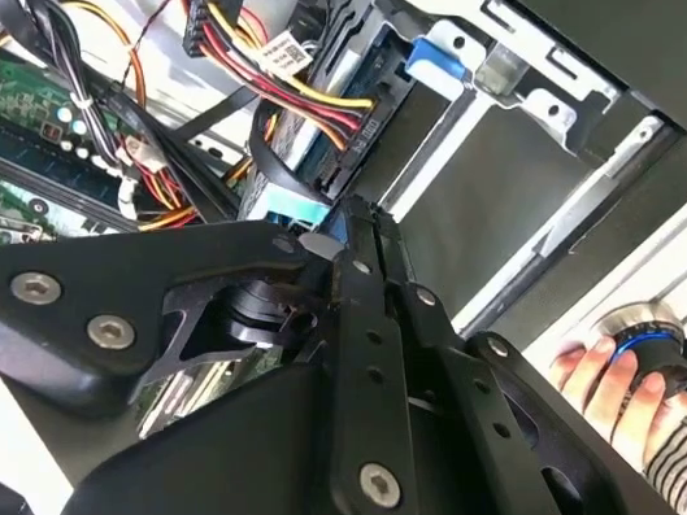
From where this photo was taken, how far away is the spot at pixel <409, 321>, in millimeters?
~111 millimeters.
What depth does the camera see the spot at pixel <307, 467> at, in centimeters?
~6.8 centimeters.
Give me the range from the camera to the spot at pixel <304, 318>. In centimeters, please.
~11.2 centimeters.
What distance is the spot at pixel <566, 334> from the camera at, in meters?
~0.426 meters.
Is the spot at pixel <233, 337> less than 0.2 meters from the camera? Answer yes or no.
Yes.
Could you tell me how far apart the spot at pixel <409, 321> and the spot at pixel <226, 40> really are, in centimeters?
~10.3 centimeters.
